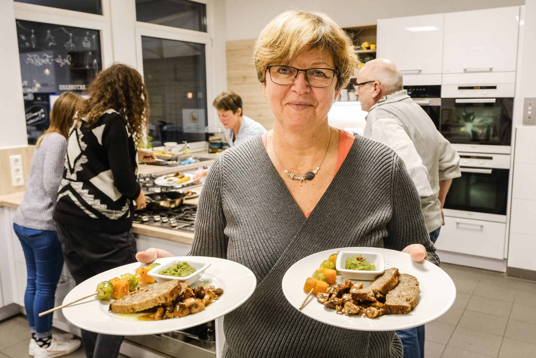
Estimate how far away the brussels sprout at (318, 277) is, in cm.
91.5
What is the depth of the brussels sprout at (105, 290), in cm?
89.6
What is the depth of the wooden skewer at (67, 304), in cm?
82.8
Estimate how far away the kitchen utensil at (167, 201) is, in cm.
262.7
